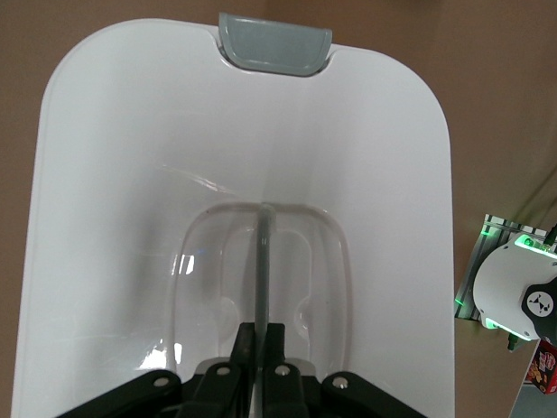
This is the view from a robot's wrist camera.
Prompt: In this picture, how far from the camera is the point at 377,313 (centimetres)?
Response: About 19.2 cm

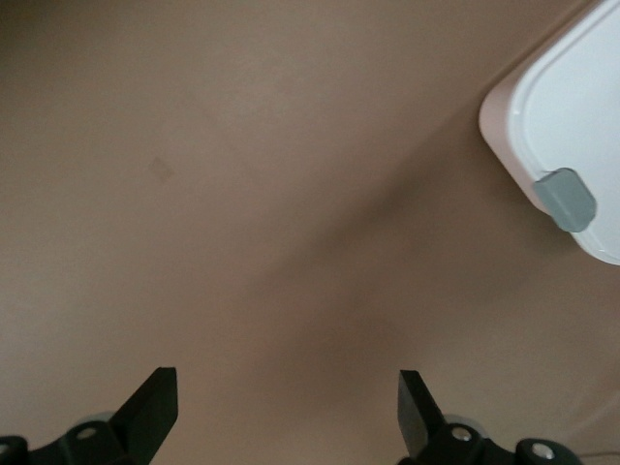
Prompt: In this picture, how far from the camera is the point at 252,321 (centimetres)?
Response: About 54.4 cm

